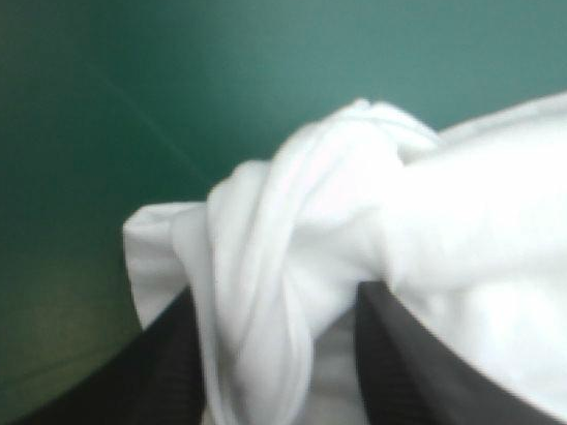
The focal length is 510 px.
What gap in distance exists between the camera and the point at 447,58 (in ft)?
0.490

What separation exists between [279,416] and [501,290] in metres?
0.058

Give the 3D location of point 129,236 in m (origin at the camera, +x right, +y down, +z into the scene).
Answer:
(-0.041, 0.006, 0.139)

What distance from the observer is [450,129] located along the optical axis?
145mm

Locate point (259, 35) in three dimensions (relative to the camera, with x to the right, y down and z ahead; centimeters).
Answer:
(-0.7, -5.3, 15.0)

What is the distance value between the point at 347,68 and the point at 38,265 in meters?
0.110

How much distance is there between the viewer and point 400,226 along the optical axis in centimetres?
11.8

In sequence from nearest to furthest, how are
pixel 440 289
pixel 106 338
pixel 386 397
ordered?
pixel 386 397, pixel 440 289, pixel 106 338

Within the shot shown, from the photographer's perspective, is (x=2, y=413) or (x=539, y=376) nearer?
(x=539, y=376)

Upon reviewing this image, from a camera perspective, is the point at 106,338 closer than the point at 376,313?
No

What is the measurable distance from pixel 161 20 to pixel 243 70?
2.9 cm

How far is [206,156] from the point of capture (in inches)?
6.02

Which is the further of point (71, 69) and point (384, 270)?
point (71, 69)

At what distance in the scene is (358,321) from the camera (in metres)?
0.116

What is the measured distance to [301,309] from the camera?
0.386ft

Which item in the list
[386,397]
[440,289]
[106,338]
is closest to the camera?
[386,397]

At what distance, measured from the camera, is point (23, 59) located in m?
0.152

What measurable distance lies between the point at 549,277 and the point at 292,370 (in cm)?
6.5

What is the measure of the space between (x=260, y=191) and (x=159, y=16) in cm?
7.1

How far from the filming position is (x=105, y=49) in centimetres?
15.1

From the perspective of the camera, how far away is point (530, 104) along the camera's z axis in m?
0.145

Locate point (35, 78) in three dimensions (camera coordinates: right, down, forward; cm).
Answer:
(-7.4, -4.0, 15.2)

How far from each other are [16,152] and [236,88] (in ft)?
0.226
